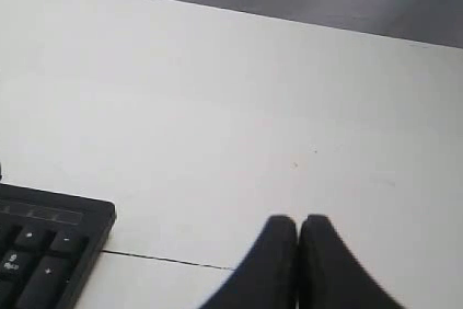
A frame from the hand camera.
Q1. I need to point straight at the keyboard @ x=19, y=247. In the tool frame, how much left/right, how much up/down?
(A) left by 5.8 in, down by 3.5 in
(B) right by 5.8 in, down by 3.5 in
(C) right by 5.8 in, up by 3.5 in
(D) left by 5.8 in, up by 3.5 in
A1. (A)

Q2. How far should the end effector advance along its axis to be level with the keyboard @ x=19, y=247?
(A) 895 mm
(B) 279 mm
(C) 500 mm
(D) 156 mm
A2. (D)

